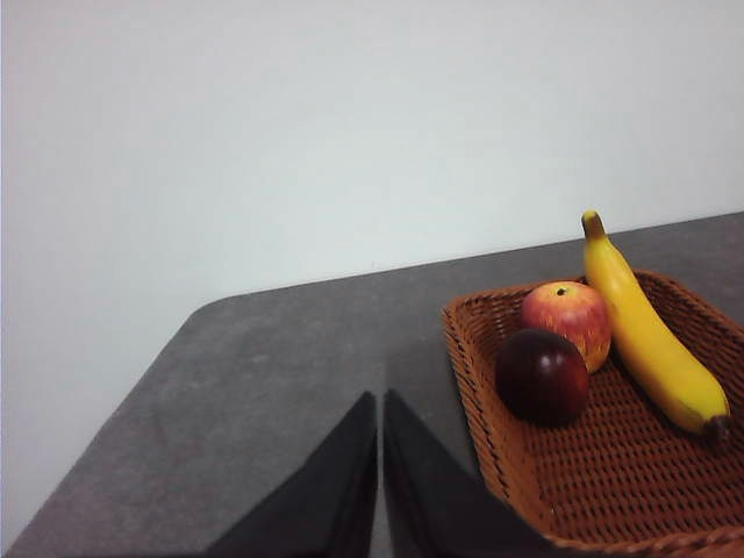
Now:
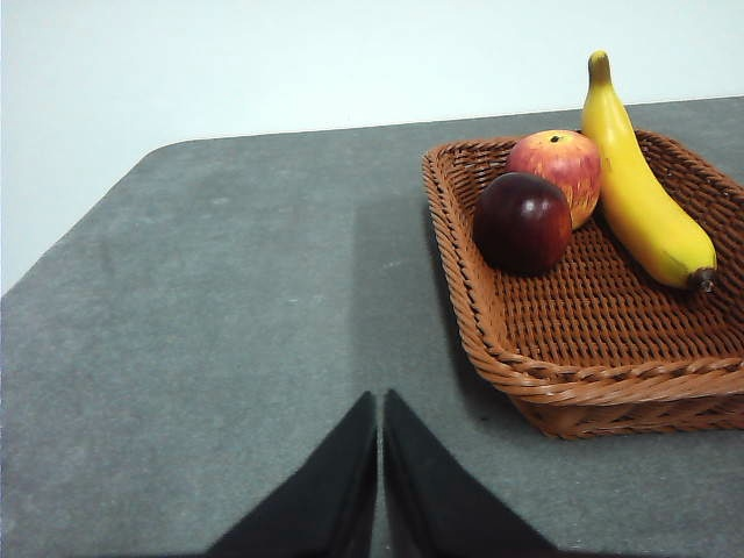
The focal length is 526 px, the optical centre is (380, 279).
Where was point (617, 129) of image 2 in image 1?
[619, 277]
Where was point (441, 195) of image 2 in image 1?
[462, 354]
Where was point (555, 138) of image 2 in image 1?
[561, 291]
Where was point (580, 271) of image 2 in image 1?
[604, 417]
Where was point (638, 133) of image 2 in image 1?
[640, 274]
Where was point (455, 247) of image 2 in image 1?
[479, 410]
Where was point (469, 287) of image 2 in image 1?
[495, 457]
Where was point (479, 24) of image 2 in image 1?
[482, 176]
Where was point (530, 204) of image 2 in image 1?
[546, 359]
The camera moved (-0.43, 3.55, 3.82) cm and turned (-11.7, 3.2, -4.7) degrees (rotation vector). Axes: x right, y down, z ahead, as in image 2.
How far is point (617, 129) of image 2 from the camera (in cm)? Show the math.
Same point in image 1: (619, 277)
Lens distortion: small
Corrected for the turn = (619, 277) rotated by (11.7, -3.2, 4.7) degrees = (592, 188)
Shift in y = 188 − 129 = 59 px
Pixels from centre = 188 − 279 = -91 px
Depth = (focal length × move down − pixels from centre × move ahead) ÷ shift = (526 × 3.55 − (-91) × 3.82) ÷ 59 = (1867.3 − (-347.62)) ÷ 59 = 2214.92 ÷ 59 = 37.5 cm
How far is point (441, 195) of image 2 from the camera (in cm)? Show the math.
Same point in image 1: (462, 354)
Lens distortion: small
Corrected for the turn = (462, 354) rotated by (11.7, -3.2, 4.7) degrees = (430, 251)
Shift in y = 251 − 195 = 56 px
Pixels from centre = 251 − 279 = -28 px
Depth = (focal length × move down − pixels from centre × move ahead) ÷ shift = (526 × 3.55 − (-28) × 3.82) ÷ 56 = (1867.3 − (-106.96)) ÷ 56 = 1974.26 ÷ 56 = 35.3 cm
